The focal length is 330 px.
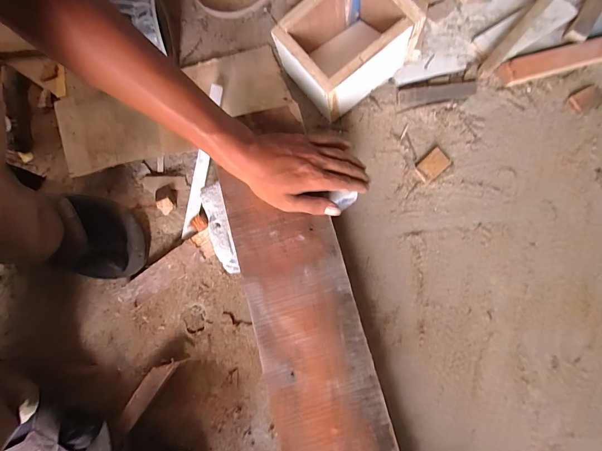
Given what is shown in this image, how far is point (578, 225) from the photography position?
48.1cm

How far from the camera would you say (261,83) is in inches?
20.74

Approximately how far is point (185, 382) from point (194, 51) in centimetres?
51.8

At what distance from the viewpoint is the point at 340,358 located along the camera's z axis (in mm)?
361

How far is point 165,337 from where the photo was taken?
45.6 centimetres

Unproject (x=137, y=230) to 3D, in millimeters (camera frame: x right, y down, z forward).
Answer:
(-237, 7, 474)

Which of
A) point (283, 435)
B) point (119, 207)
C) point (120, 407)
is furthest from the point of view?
point (119, 207)

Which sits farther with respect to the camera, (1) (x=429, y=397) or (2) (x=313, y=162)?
(1) (x=429, y=397)

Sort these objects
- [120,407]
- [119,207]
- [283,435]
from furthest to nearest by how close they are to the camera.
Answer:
[119,207] → [120,407] → [283,435]

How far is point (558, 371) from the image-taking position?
0.440 meters

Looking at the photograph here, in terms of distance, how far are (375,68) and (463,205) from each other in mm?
237

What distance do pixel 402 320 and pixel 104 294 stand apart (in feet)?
1.396

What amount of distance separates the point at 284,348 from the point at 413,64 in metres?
0.475

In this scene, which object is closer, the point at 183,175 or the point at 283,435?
the point at 283,435

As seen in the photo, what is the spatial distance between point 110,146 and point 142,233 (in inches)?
5.52

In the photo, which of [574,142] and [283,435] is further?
[574,142]

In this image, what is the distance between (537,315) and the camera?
0.459m

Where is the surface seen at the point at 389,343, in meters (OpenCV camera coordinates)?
(0.121, 0.162, 0.448)

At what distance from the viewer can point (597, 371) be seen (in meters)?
0.440

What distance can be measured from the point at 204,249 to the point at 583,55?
2.170 ft

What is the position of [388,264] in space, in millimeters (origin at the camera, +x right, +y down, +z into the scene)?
(126, 56, 471)

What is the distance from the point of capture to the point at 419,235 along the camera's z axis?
0.481 metres

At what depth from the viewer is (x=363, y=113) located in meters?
0.521
